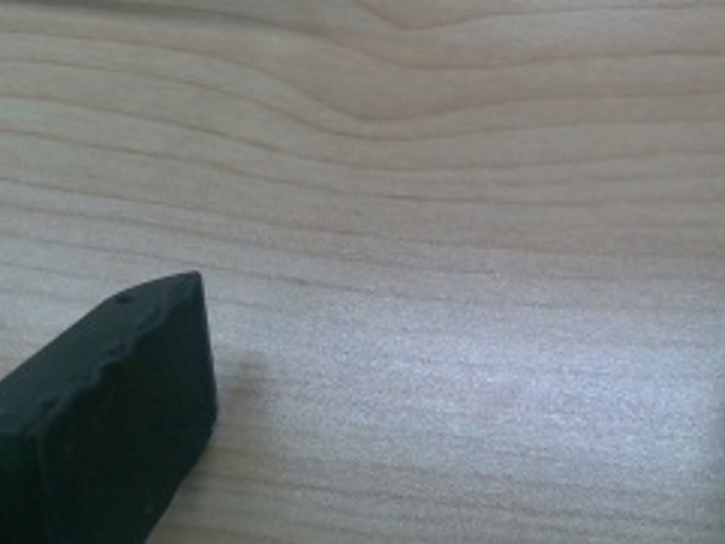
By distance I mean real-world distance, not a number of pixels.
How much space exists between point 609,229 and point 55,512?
8.8 cm

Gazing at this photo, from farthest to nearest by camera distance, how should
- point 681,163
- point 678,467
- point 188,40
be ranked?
point 188,40
point 681,163
point 678,467

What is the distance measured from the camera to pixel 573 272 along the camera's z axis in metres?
0.10

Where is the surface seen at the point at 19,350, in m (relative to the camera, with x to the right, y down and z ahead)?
(-0.054, 0.012, 0.111)

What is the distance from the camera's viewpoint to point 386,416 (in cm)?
9.9

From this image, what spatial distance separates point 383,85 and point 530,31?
0.03 m

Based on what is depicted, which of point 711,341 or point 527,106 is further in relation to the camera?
point 527,106

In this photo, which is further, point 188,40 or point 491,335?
point 188,40

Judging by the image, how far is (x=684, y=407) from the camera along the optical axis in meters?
0.09

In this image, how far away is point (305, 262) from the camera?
112 mm

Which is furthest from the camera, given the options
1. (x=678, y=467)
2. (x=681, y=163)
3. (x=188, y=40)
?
(x=188, y=40)

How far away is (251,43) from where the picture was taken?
13.6 cm

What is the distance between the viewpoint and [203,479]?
0.10 m

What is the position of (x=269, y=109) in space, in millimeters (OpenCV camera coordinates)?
(-17, -31, 127)

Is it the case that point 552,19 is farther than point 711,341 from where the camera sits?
Yes

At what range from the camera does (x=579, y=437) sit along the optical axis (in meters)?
0.09

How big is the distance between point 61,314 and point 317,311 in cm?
4.2

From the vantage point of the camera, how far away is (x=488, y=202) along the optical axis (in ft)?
0.37

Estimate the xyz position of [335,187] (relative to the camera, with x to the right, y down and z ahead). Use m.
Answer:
(-0.004, -0.015, 0.118)

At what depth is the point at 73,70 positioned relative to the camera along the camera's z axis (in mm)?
137

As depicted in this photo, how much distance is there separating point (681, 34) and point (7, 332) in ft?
0.44

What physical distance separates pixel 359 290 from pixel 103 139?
0.191 feet
